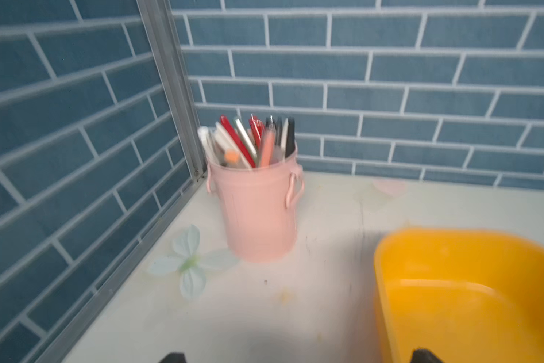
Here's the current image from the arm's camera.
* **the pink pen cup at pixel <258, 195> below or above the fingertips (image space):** above
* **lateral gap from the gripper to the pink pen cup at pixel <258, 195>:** left by 1.6 inches
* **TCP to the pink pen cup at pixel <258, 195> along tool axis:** 6.2 inches
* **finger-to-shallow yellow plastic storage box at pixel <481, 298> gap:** 9.1 inches
